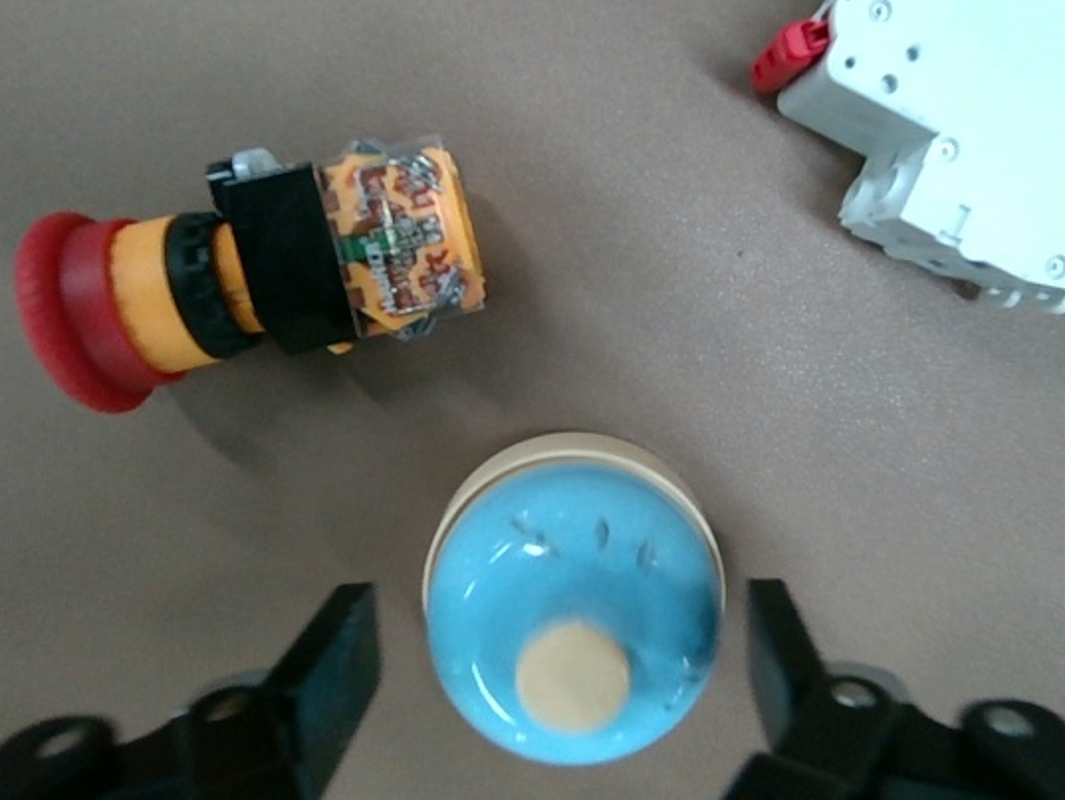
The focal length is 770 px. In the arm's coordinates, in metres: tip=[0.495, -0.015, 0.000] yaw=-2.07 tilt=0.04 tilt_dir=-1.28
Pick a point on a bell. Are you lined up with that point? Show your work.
Bell: at (572, 624)
Going straight down, the gripper lands at: (560, 606)
Offset right in the picture ≈ 0.003 m
Offset up in the picture ≈ 0.012 m (measured parallel to the ground, though from here the point appears below the landing spot)
Picture right, in the arm's axes = (cos(yaw), sin(yaw)) = (cos(-2.07), sin(-2.07)) = (-0.479, -0.878)
Picture up, in the arm's axes = (-sin(yaw), cos(yaw)) = (0.878, -0.479)
Move = offset right · picture right + offset up · picture up = 0.003 · (-0.479, -0.878) + 0.012 · (0.878, -0.479) = (0.009, -0.008) m
Target = tip + move = (0.495, -0.015) + (0.009, -0.008) = (0.504, -0.023) m
Distance to move = √(0.009² + (-0.008)²) = 0.012 m
Lined up (within 0.02 m)? 0.012 < 0.02, so yes
